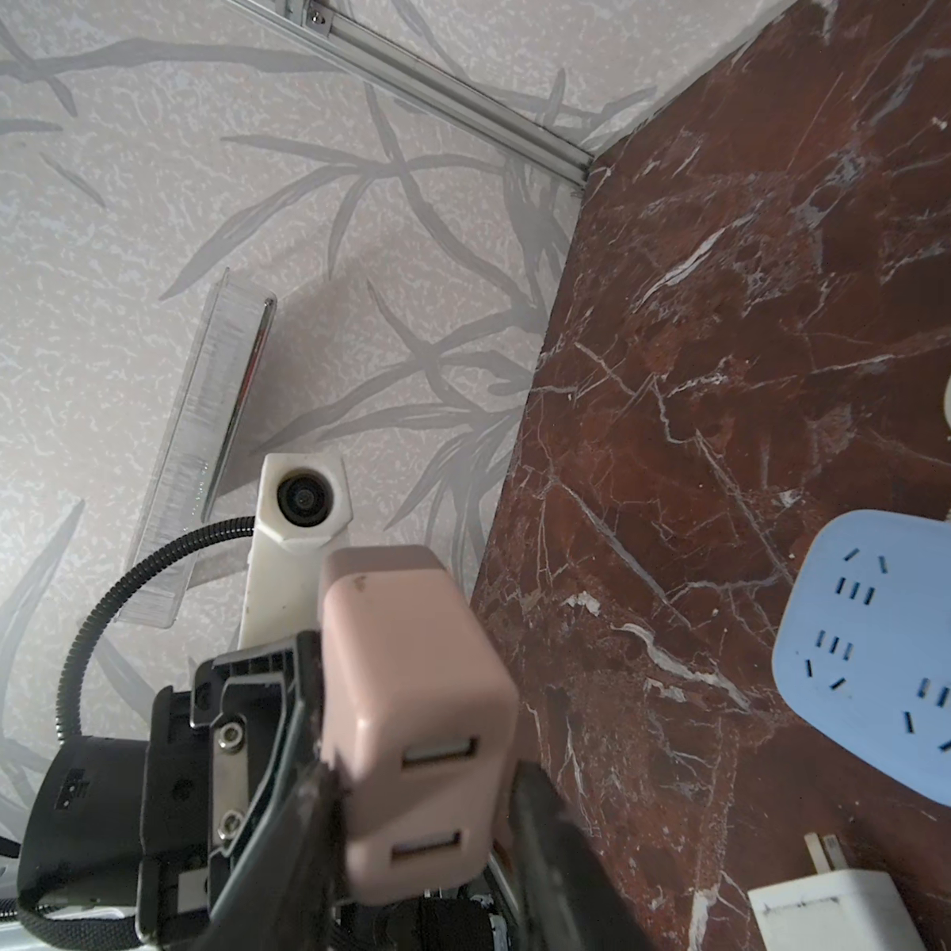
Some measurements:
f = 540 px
What left-right and up-down translation of the end effector aligns it with the plug @ [840, 909], leaving depth alone in inches? Needs 6.9 inches to the right and 6.1 inches down to point at the plug @ [840, 909].
Please estimate how far the plug @ [840, 909] lies ahead of the gripper tips along its pointing axis. Report lengths in inches. Close to 2.2 inches.
